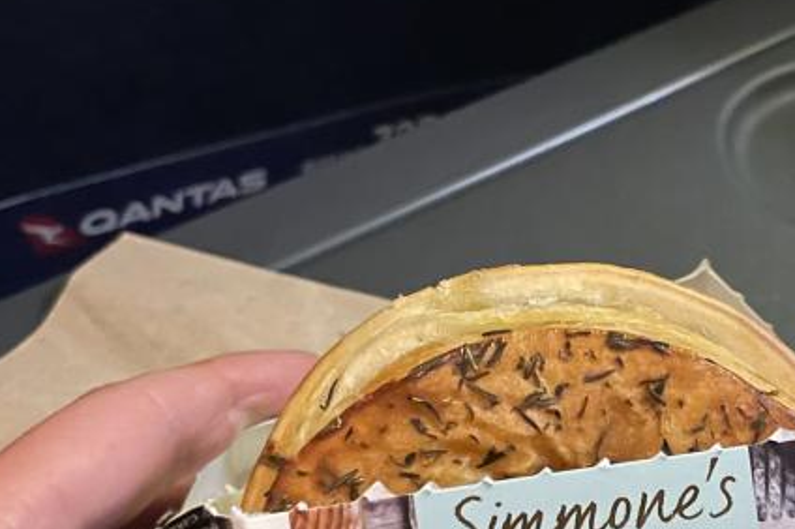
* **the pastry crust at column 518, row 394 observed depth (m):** 0.278
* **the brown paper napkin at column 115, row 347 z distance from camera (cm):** 37.5
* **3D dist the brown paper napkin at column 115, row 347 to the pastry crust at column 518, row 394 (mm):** 129
